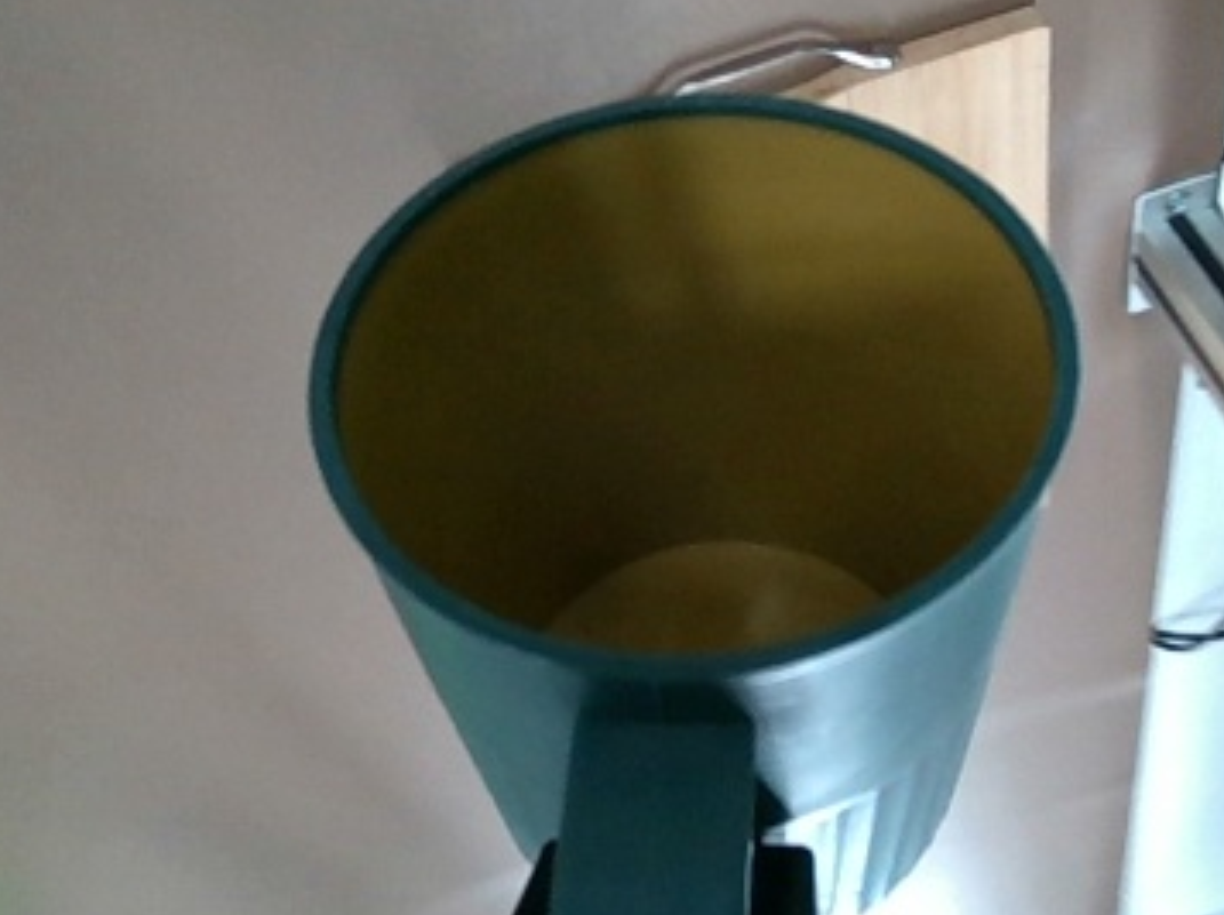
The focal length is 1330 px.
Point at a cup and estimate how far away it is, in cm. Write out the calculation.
Position in the image: (694, 368)
Opposite edges: (579, 116), (903, 875)
Size in pixels = sqrt((903 - 579)**2 + (875 - 116)**2) = 825 px
Actual size ~ 10.7 cm
Depth = focal length * actual size / size in pixels = 1330 * 10.7 / 825 = 17.2 cm
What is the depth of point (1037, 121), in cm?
55.3
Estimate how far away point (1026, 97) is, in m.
0.542
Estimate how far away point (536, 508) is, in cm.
19.4
